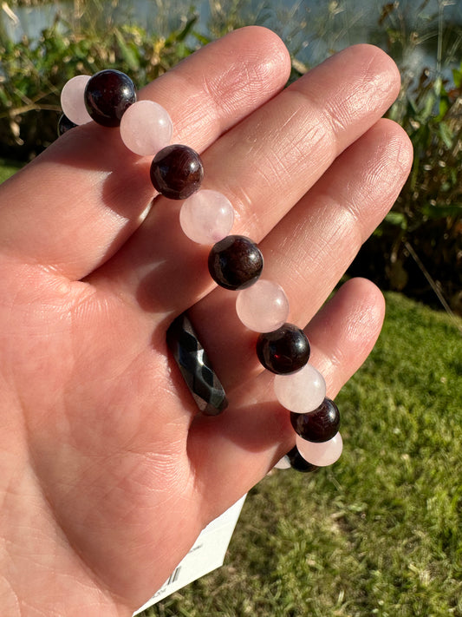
- distance from camera to the beaded bracelet: 15.4 cm
- the pink rose quartz bead at (146,127) camera distance: 15.3 cm
- camera-to-dark red garnet bead at (109,96) distance: 15.6 cm
- distance camera to the point at (354,173): 17.5 cm
- point-to-point distance the dark red garnet bead at (109,96)–the pink rose quartz bead at (146,127): 1.0 cm
- range to the point at (110,197): 15.5 cm
- the point at (324,526) range from camera: 20.1 cm
- the point at (178,333) range from camera: 15.7 cm
